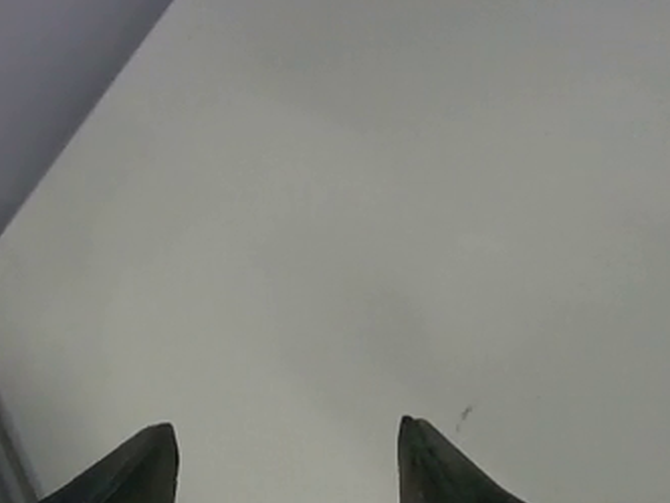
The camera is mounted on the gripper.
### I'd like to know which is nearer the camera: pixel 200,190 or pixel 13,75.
pixel 200,190

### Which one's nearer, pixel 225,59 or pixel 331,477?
pixel 331,477

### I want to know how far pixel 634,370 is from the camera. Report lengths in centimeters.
approximately 27.0 cm

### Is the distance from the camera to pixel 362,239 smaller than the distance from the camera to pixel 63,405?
yes

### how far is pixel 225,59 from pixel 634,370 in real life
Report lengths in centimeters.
approximately 35.3 cm

